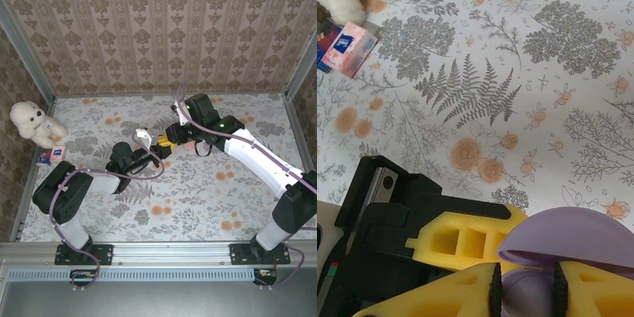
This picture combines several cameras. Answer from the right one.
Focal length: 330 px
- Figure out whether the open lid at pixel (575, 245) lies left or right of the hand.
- Right, that's it.
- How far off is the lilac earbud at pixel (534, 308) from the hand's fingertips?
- It's 0.008 meters.
